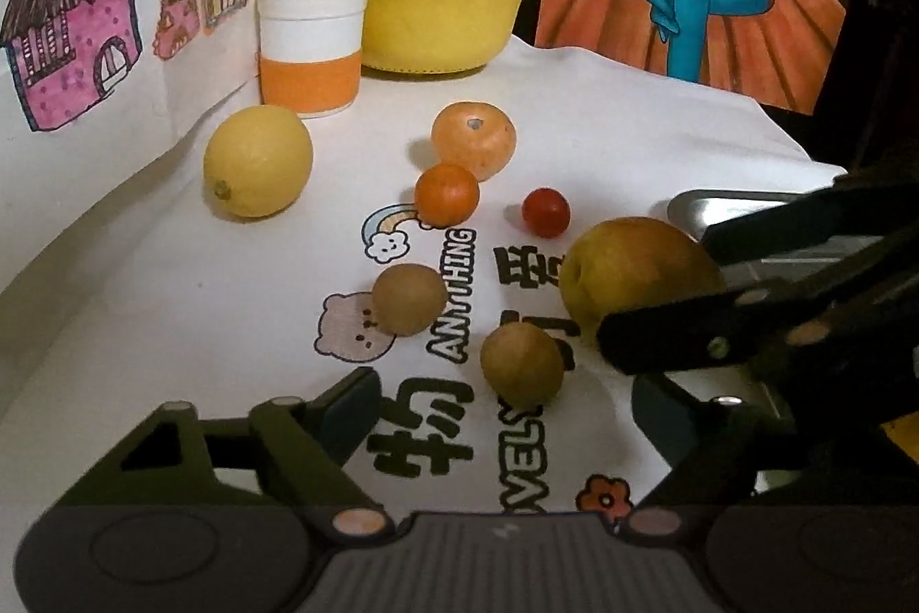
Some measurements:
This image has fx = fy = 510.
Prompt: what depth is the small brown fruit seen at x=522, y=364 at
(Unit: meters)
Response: 0.159 meters

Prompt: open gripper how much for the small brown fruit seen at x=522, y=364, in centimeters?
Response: 3.0 centimeters

